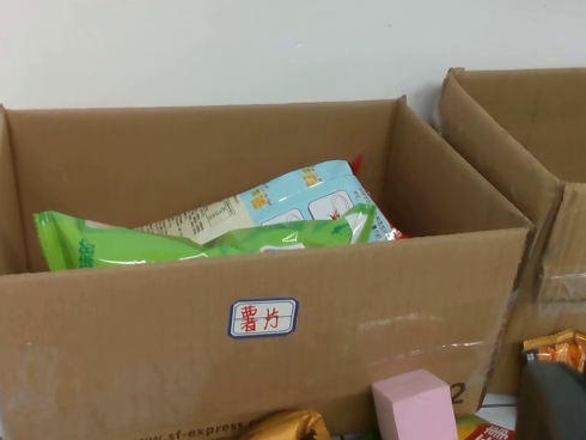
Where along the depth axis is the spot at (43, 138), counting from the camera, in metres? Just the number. 0.529
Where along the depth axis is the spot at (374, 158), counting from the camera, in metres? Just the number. 0.611
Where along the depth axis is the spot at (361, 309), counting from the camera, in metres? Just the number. 0.415
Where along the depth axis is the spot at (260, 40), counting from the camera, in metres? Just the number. 0.550
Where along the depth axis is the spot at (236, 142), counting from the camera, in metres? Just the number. 0.570
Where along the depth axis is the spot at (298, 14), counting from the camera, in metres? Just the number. 0.546
